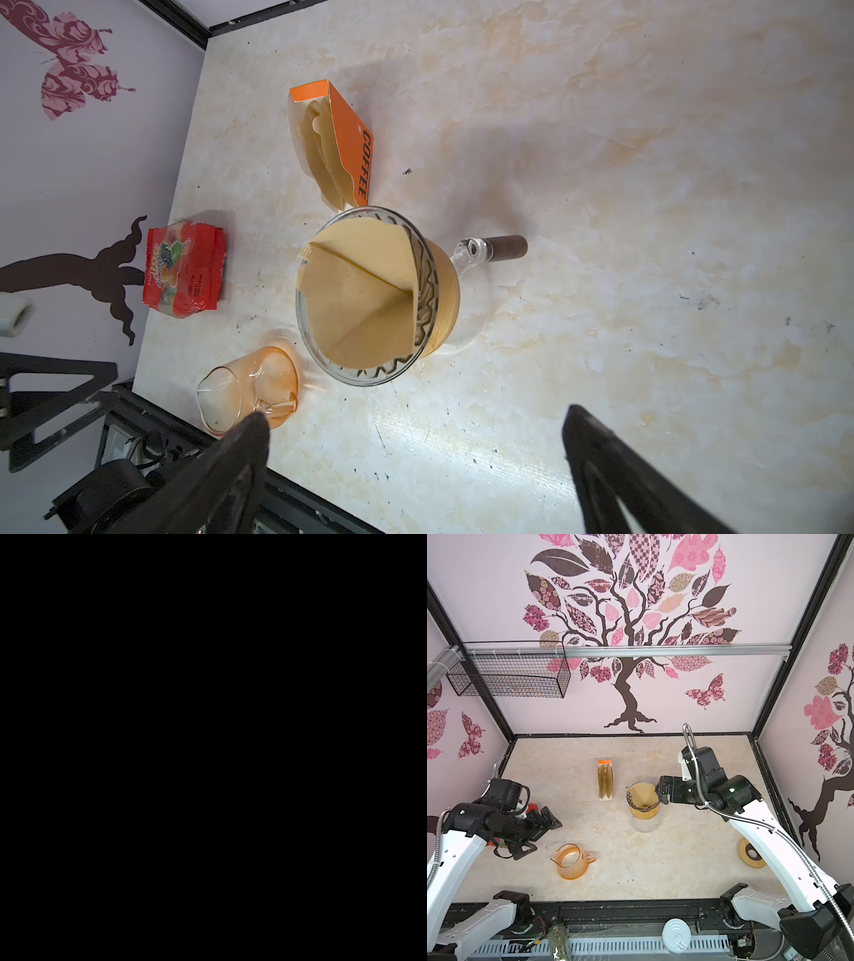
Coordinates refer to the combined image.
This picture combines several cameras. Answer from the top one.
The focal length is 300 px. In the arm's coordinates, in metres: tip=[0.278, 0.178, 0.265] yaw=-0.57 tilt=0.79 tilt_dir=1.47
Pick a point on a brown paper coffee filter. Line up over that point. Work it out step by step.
Brown paper coffee filter: at (356, 296)
Going straight down, the gripper lands at: (511, 353)
Error right in the image ≈ -0.093 m
Error up in the image ≈ 0.049 m
Image right, in the arm's axes = (cos(yaw), sin(yaw)) = (cos(-0.57), sin(-0.57)) = (0.842, -0.540)
Image up, in the arm's axes = (-sin(yaw), cos(yaw)) = (0.540, 0.842)
Move = error right * image right + error up * image up = -0.093 * (0.842, -0.540) + 0.049 * (0.540, 0.842) = (-0.052, 0.091) m
Target = tip + move = (0.278, 0.178) + (-0.052, 0.091) = (0.226, 0.269) m
Distance to move = sqrt((-0.052)^2 + 0.091^2) = 0.105 m
Lined up already (within 0.02 m)? 0.105 >= 0.02, so no
